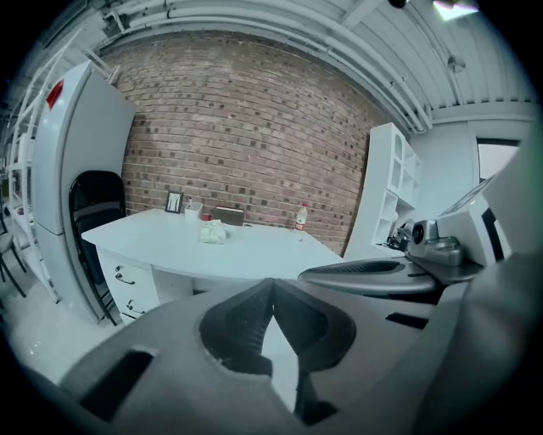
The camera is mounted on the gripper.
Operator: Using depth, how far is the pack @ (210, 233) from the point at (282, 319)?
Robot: around 48.0 centimeters
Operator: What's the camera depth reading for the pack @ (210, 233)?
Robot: around 49.4 centimeters
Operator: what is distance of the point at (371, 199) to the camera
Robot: around 101.4 centimeters
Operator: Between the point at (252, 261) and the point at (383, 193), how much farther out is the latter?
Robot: around 43.2 centimeters
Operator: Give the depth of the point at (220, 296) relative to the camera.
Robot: around 6.5 centimeters
